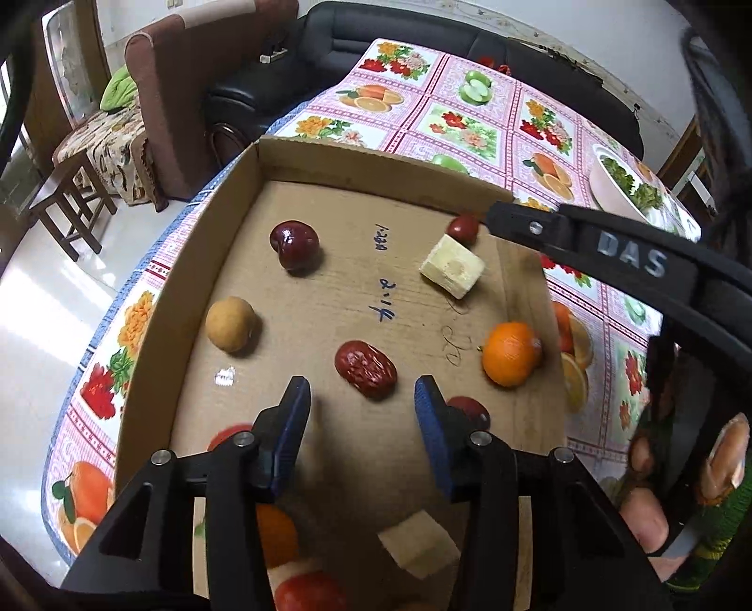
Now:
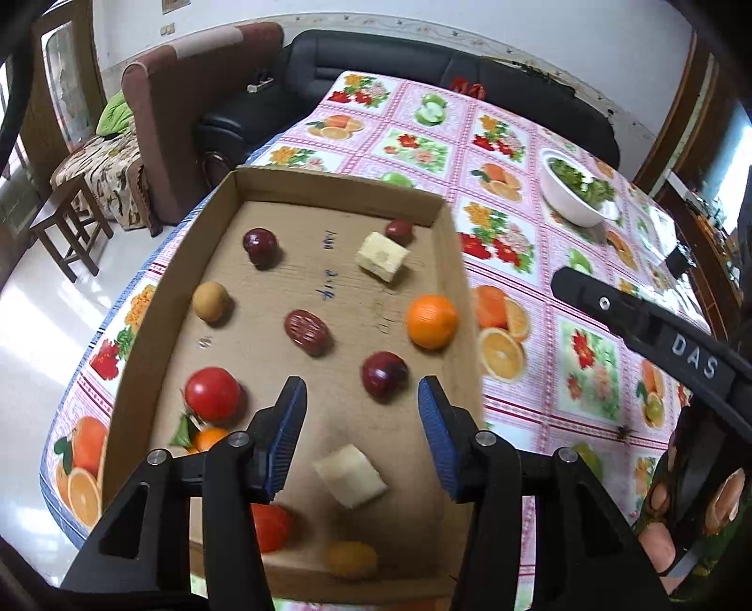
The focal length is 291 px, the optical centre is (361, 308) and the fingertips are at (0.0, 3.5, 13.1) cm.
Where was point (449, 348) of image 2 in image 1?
[526, 384]
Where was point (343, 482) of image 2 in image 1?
[414, 554]
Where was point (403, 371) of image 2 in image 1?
[485, 420]
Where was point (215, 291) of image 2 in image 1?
[237, 312]
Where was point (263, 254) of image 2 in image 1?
[299, 256]
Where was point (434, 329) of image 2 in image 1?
[520, 367]
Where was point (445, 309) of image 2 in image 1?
[529, 341]
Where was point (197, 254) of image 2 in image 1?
[210, 251]
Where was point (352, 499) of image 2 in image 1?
[424, 571]
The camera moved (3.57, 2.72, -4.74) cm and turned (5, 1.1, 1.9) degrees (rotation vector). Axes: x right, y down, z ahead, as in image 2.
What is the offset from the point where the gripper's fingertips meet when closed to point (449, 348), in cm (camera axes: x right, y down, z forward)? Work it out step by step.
In image 1: (526, 384)
Lens distortion: too large to triangulate
Estimated depth: about 19.7 cm
Right of the camera: about 6.2 cm
Down from the camera: about 2.8 cm
Offset = (right, down, depth) - fingertips = (6.2, 2.8, 19.7) - (0.0, 3.5, 13.1) = (6.2, -0.7, 6.6) cm
Between the fingers? no
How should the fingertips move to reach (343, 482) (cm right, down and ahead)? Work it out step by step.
In image 1: (414, 554)
Lens distortion: too large to triangulate
Estimated depth: about 12.5 cm
Right of the camera: about -0.9 cm
Down from the camera: about 8.6 cm
Offset = (right, down, depth) - fingertips = (-0.9, 8.6, 12.5) - (0.0, 3.5, 13.1) = (-0.9, 5.1, -0.6) cm
Between the fingers? no
